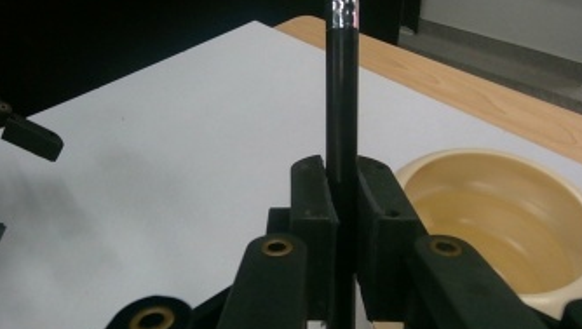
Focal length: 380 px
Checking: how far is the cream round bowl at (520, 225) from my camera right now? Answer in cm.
It's about 20.0 cm away.
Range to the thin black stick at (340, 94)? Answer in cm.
Approximately 9.5 cm.
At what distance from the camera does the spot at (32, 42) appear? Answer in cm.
Depth: 56.1 cm.
